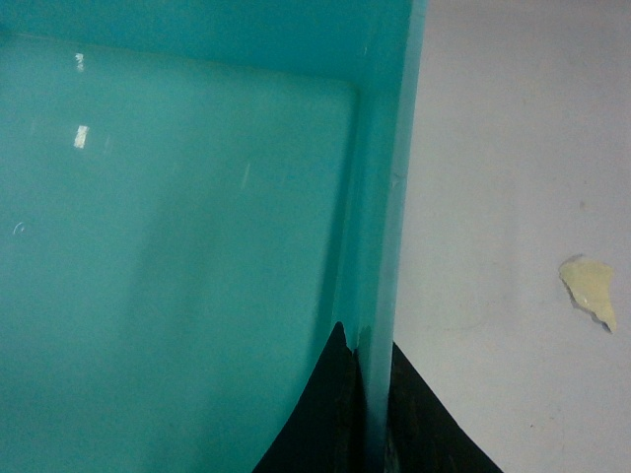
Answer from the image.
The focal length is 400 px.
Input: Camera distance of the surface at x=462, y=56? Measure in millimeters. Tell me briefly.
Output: The surface at x=462, y=56 has a depth from the camera of 246 mm.
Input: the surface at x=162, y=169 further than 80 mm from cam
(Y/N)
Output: Y
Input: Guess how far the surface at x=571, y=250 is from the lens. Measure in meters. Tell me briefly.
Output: The estimated depth of the surface at x=571, y=250 from the camera is 0.200 m.
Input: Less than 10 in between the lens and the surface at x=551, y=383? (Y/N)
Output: Y
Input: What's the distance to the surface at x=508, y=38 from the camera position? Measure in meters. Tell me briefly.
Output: The estimated depth of the surface at x=508, y=38 from the camera is 0.253 m.
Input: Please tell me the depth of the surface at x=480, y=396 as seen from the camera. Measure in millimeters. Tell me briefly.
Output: The z-distance from the camera to the surface at x=480, y=396 is 173 mm.
